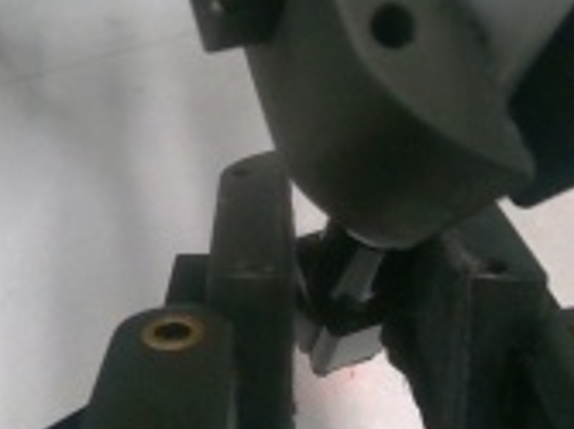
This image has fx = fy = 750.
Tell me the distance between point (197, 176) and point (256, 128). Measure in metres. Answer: 0.026 m
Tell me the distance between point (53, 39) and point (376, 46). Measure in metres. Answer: 0.289 m
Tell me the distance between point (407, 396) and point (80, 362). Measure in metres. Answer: 0.091 m
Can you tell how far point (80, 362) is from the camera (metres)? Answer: 0.211 m
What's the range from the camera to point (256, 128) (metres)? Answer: 0.251 m
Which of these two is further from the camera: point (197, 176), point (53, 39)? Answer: point (53, 39)
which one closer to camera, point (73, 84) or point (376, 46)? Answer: point (376, 46)
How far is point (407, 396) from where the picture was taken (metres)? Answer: 0.186 m
